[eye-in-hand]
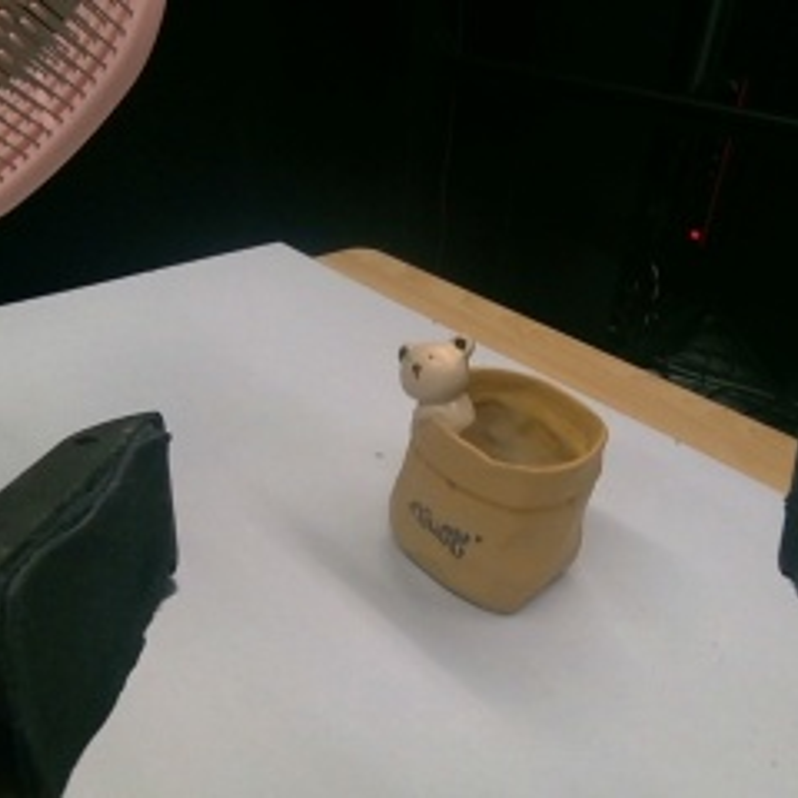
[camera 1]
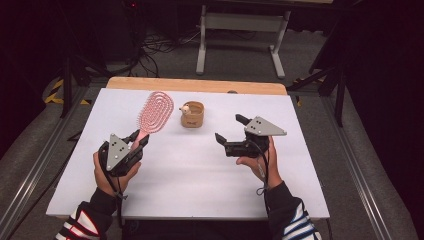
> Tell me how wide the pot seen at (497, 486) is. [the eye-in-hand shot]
Roughly 7.4 cm.
